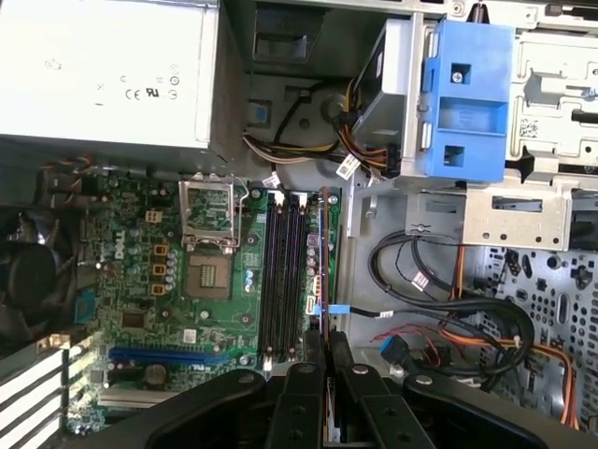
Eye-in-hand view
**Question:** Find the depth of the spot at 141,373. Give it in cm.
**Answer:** 34.5 cm

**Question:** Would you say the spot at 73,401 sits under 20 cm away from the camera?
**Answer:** no

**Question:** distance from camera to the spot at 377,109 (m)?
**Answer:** 0.234 m

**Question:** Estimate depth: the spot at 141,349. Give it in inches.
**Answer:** 13.6 in

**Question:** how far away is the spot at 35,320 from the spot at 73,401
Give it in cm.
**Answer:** 14.3 cm

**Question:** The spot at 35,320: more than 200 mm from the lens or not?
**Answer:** yes

